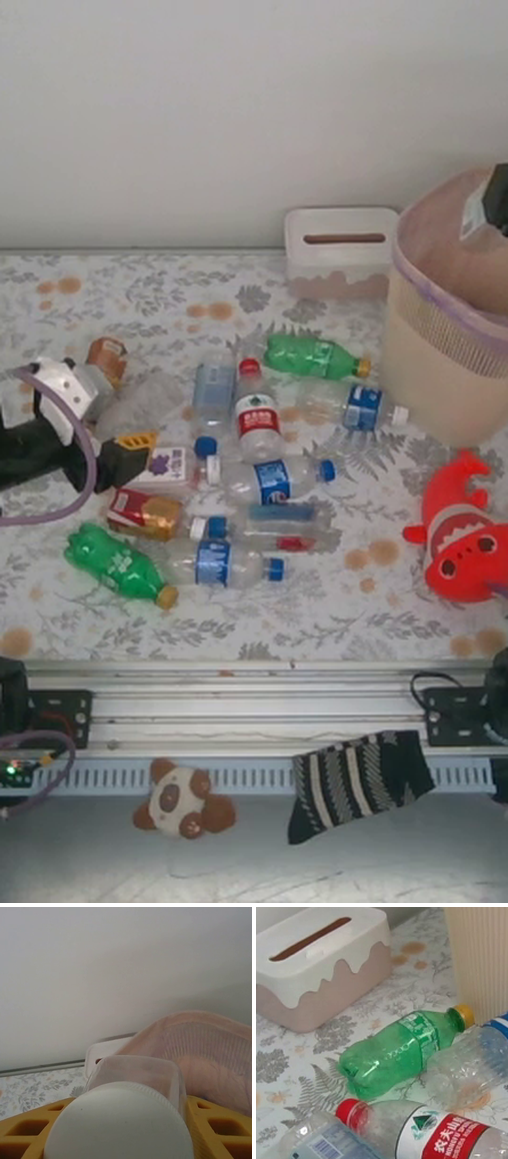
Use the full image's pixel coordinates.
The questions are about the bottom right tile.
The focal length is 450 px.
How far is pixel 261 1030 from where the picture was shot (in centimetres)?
61.1

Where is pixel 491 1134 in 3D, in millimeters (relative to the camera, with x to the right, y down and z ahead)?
(85, 80, 341)

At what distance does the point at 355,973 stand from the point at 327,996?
0.170 ft

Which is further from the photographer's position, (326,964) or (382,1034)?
(326,964)

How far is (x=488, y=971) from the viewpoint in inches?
19.09

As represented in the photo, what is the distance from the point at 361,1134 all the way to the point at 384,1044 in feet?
0.33

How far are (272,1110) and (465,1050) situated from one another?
21.4 cm

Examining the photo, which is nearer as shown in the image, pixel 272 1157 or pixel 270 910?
pixel 272 1157

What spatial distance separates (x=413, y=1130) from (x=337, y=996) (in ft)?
0.90

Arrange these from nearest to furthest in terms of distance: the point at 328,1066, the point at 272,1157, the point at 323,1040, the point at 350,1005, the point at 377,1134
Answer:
the point at 377,1134 < the point at 272,1157 < the point at 328,1066 < the point at 323,1040 < the point at 350,1005

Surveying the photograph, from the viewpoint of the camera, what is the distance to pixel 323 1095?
49.9 cm

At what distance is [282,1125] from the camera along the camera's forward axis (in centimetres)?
47.7

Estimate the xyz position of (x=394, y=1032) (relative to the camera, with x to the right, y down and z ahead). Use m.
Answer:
(0.014, -0.001, 0.471)

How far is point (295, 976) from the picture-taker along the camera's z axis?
53.7 cm

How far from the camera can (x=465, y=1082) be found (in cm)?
44.9

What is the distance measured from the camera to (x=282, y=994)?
0.55m

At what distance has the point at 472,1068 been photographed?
452 mm

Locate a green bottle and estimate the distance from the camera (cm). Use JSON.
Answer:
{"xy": [393, 1048], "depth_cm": 46.1}
